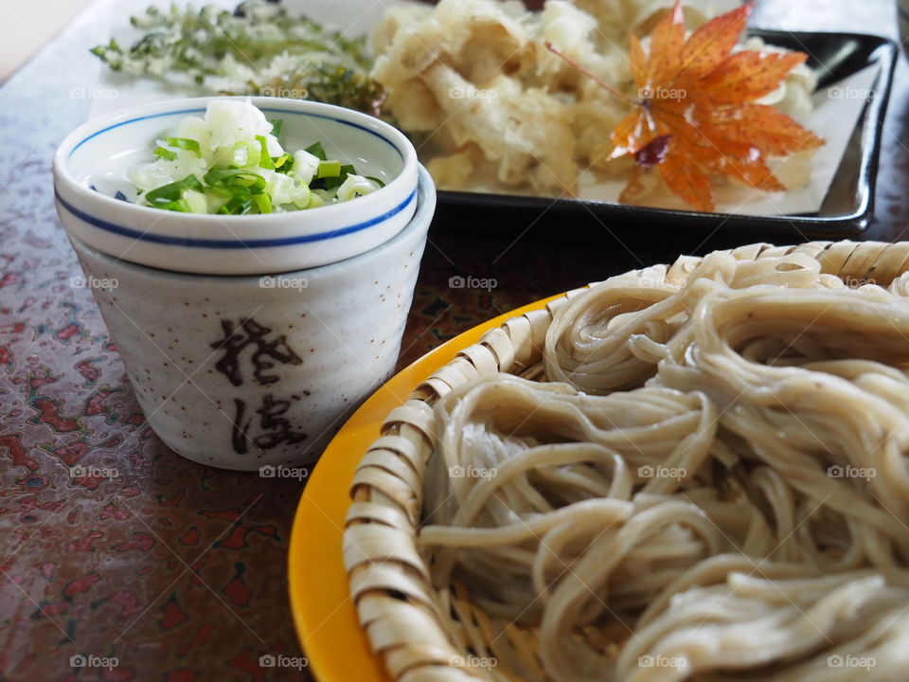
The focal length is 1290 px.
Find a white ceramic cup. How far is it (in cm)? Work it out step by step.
Location: (260, 347)
Endpoints: (127, 372), (405, 315)
Span in pixels = √((405 − 127)² + (372 − 315)²) = 284 px
Real span ≈ 6.6 cm
Depth = focal length × real span ÷ span in pixels = 1290 × 6.6 ÷ 284 = 30.0 cm
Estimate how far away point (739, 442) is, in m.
0.272
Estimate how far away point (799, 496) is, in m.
0.262
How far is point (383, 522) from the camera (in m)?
0.256
